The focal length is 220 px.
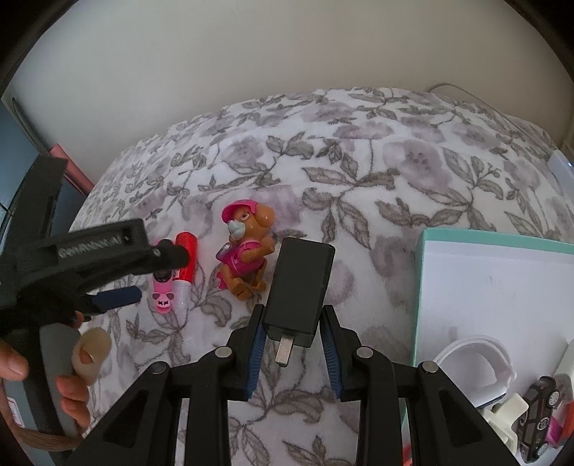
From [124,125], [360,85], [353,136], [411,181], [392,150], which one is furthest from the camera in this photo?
[124,125]

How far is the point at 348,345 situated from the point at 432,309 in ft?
0.264

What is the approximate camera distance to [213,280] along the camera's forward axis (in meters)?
0.185

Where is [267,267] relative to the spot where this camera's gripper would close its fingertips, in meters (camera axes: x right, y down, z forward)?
(-0.020, -0.024, 0.046)

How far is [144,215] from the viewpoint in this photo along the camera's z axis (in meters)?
0.274

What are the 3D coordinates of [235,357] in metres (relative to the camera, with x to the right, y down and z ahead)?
(-0.021, 0.039, 0.075)

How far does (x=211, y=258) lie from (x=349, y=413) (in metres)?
0.171

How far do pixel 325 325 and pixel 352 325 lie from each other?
4.7 centimetres

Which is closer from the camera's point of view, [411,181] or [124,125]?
[411,181]

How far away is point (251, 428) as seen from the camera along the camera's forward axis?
11.9 cm

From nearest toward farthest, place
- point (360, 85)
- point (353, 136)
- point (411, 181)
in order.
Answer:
1. point (411, 181)
2. point (353, 136)
3. point (360, 85)

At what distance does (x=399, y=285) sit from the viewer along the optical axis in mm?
139

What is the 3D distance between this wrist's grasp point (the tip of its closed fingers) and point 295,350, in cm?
3.2

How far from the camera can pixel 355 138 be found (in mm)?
217

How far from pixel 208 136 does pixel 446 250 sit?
38.2 centimetres

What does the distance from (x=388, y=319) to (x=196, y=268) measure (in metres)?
0.171

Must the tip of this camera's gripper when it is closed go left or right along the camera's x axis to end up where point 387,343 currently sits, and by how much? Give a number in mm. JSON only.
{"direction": "right", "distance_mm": 61}

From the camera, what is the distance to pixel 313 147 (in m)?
0.226

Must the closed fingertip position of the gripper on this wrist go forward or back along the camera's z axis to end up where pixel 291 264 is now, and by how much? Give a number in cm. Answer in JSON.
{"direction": "back", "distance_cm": 1.9}

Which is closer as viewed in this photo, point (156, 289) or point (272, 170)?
point (156, 289)

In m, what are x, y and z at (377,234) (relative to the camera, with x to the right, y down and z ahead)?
(0.066, -0.014, 0.159)

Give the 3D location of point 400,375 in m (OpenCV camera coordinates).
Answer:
(0.040, 0.045, 0.065)

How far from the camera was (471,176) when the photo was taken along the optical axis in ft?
0.509

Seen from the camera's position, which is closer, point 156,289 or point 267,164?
point 156,289

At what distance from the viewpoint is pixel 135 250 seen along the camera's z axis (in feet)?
0.307

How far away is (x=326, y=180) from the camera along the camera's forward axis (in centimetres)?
20.0

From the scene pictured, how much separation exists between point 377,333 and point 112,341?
288 mm
